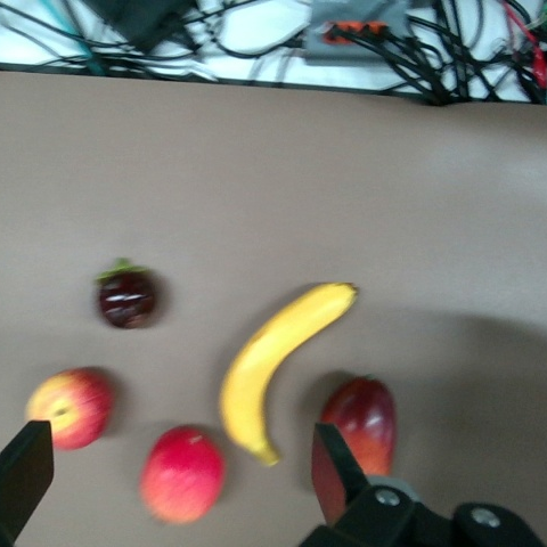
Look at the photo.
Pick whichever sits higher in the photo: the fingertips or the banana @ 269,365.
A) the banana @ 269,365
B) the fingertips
A)
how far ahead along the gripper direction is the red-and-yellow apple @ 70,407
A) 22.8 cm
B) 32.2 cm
A)
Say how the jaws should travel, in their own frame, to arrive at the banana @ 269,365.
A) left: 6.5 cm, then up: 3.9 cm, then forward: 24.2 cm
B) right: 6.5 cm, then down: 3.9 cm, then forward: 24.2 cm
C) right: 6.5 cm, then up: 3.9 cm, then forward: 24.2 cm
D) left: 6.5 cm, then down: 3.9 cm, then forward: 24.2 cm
B)
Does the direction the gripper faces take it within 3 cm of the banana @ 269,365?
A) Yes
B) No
B)
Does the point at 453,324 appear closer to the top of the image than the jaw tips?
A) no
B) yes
B)
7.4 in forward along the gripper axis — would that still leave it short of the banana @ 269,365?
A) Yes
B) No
A)
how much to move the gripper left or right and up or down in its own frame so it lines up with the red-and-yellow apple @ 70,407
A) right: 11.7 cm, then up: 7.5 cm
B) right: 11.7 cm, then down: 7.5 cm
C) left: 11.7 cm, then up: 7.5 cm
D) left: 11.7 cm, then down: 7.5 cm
D)
